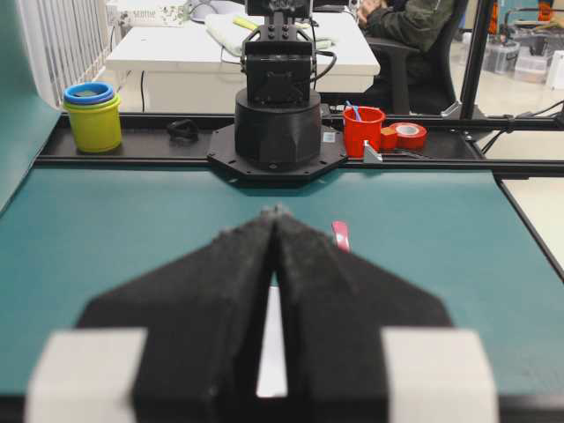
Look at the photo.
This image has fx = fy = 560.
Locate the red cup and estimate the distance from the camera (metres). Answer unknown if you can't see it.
(361, 130), 0.794 m
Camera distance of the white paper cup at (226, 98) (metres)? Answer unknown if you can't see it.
unknown
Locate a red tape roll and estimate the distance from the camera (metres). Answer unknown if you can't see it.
(407, 136), 0.824 m
